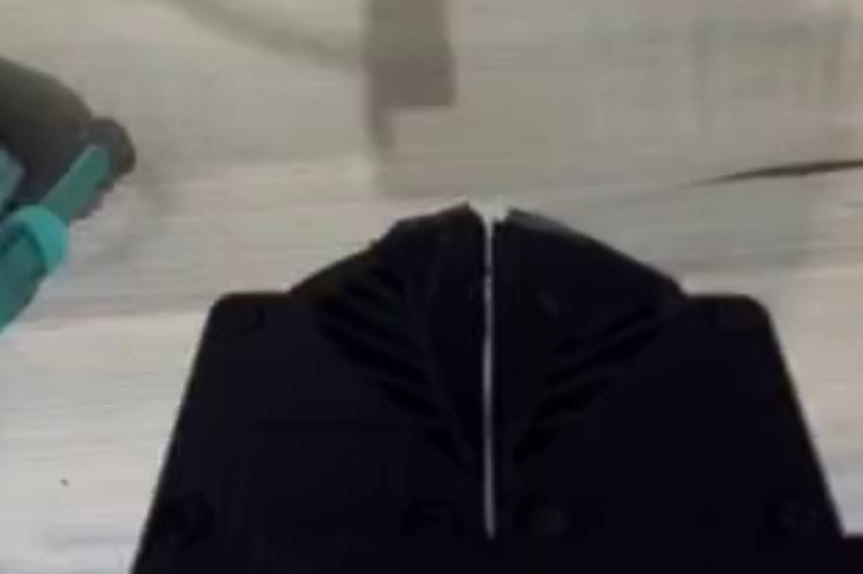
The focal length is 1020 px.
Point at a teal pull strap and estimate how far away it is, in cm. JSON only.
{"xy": [29, 250], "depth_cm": 22.5}
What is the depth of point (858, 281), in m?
0.306
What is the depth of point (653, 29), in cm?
26.2
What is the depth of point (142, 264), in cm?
28.3
